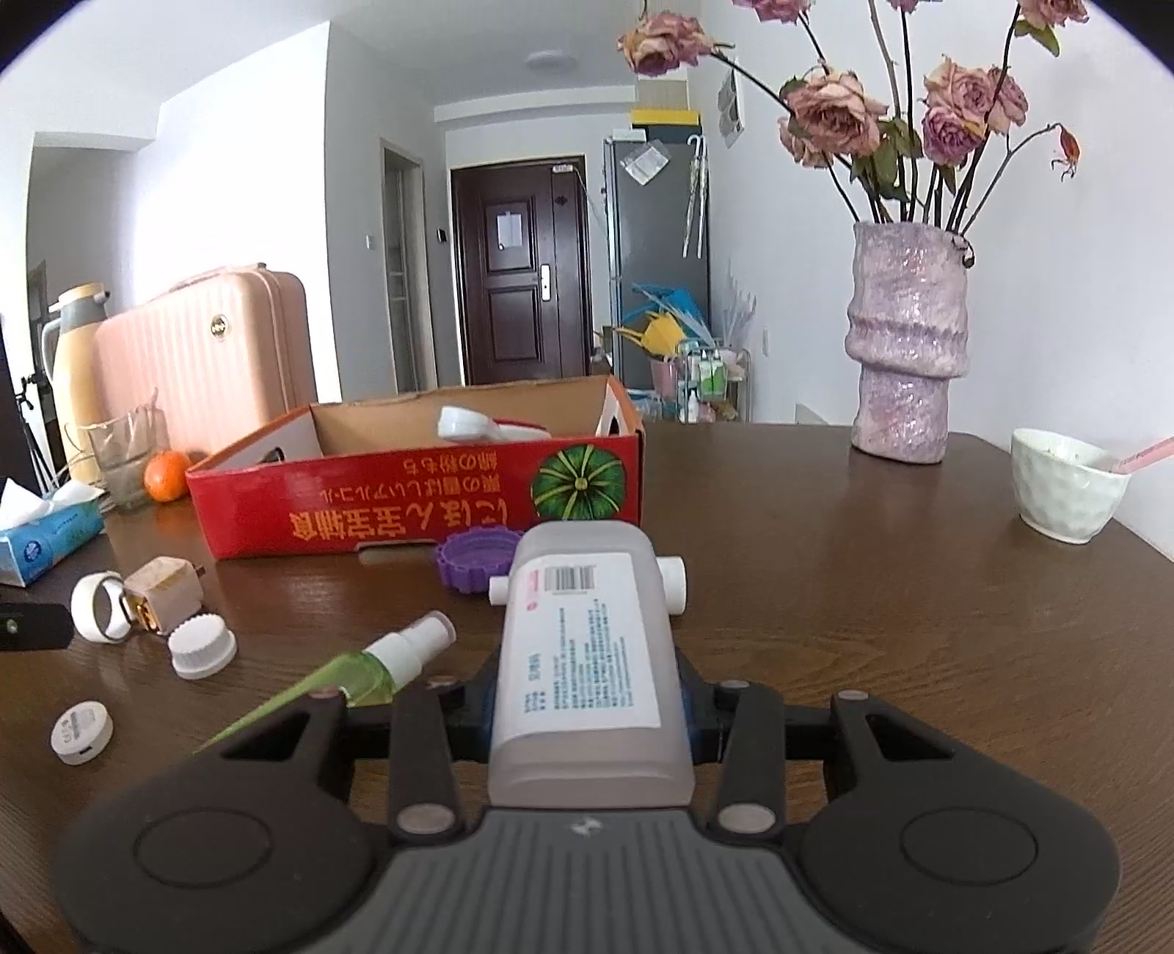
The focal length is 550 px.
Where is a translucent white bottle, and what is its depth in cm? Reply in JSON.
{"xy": [588, 713], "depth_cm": 9.1}
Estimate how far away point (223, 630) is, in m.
0.239
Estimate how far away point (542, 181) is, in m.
3.974
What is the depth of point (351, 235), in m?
2.560
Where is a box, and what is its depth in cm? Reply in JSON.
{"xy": [348, 478], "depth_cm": 32.2}
